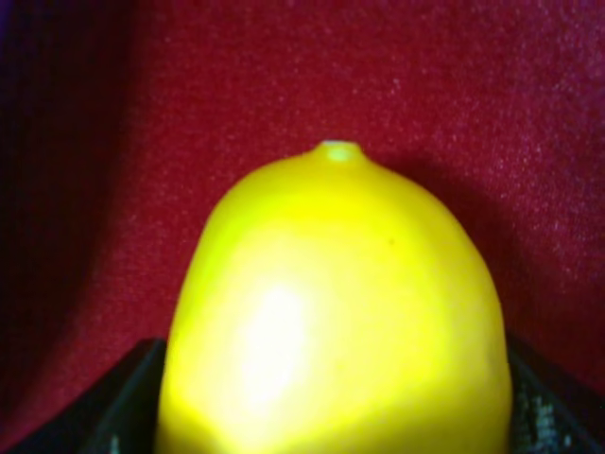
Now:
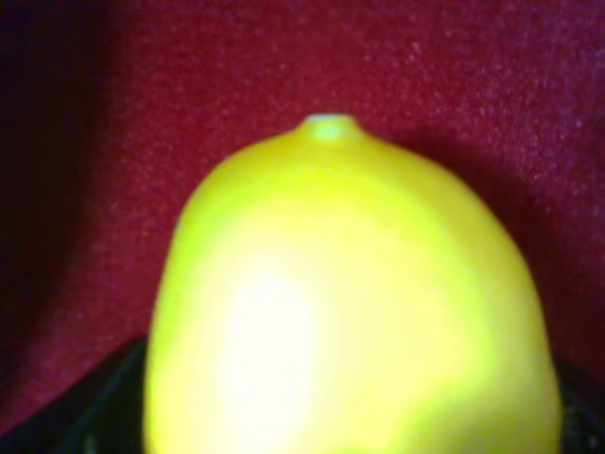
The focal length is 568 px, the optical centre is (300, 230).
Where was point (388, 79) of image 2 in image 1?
[373, 110]
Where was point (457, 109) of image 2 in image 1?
[432, 136]
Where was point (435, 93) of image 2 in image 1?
[413, 122]
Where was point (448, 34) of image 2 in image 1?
[424, 72]
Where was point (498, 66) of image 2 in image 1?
[468, 99]
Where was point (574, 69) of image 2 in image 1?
[534, 102]
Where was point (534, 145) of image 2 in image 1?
[500, 167]
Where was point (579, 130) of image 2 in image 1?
[539, 154]
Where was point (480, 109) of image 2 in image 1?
[453, 136]
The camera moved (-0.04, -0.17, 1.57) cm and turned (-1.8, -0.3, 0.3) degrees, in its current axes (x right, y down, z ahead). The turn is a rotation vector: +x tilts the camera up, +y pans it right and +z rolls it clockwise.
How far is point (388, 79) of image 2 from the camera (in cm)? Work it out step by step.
Same point in image 1: (373, 110)
Lens distortion: small
Corrected for the turn = (373, 110) rotated by (1.8, 0.3, -0.3) degrees = (376, 91)
Parallax in x = 376 - 388 = -12 px
Pixels from centre = 376 - 300 = 76 px
Depth = (focal length * move right - pixels from centre * move ahead) / parallax = (568 * (-0.04) - 76 * 1.57) / (-12) = (-22.72 - 119.32) / (-12) = -142.04 / (-12) = 11.8 cm
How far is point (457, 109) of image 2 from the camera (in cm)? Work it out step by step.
Same point in image 1: (432, 136)
Lens distortion: small
Corrected for the turn = (432, 136) rotated by (1.8, 0.3, -0.3) degrees = (435, 117)
Parallax in x = 435 - 457 = -22 px
Pixels from centre = 435 - 300 = 135 px
Depth = (focal length * move right - pixels from centre * move ahead) / parallax = (568 * (-0.04) - 135 * 1.57) / (-22) = (-22.72 - 211.95) / (-22) = -234.67 / (-22) = 10.7 cm
